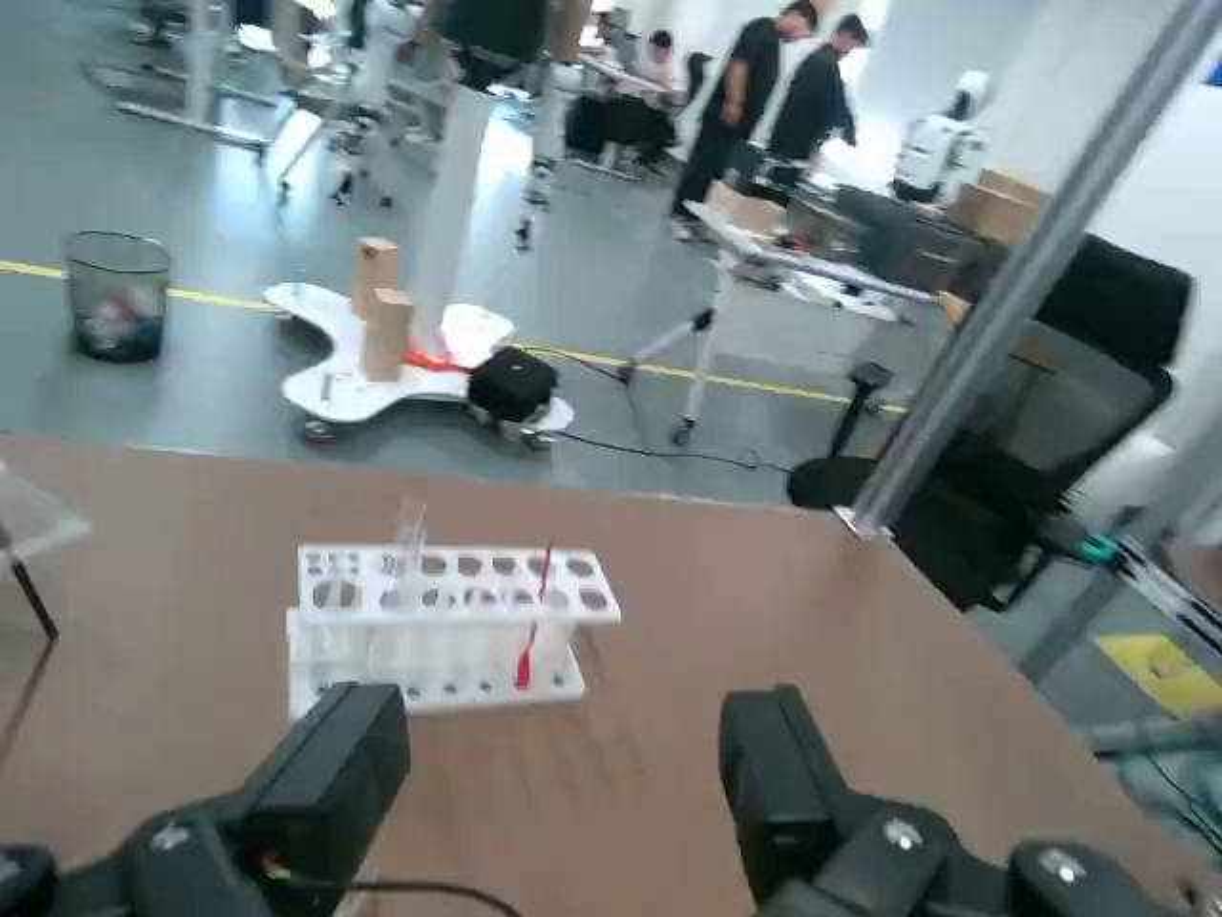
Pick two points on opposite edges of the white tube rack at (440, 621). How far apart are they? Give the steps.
Real size ≈ 24.5 cm
Edges: (287, 631), (619, 617)
Size in pixels = sqrt((619 - 287)^2 + (631 - 617)^2) = 332 px
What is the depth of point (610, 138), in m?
6.598
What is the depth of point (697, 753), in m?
0.585
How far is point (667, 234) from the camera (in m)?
5.412
